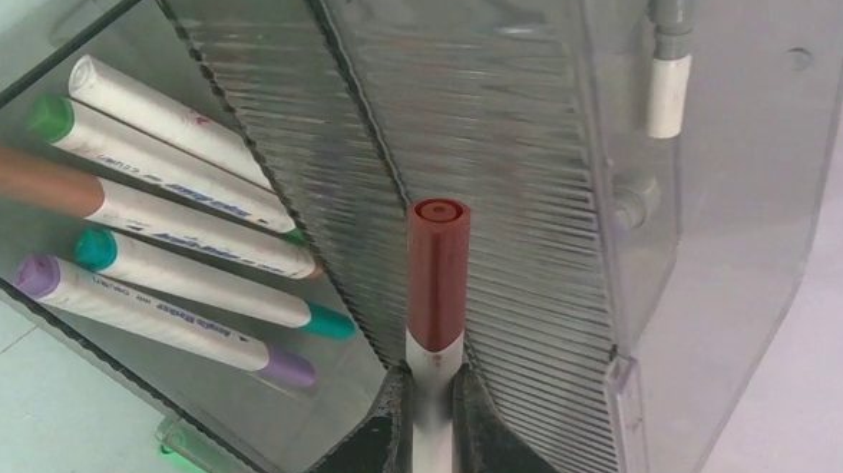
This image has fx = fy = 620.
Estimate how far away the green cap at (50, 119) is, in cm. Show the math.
Actual size ≈ 1.2 cm
Edge pixels: (40, 136), (65, 97)
Size in the image = √((65 − 40)² + (136 − 97)²) = 46 px
Depth = focal length × actual size / size in the image = 620 × 1.2 / 46 = 16.2 cm
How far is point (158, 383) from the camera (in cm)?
22.7
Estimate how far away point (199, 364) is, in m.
0.24
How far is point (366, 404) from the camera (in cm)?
32.4
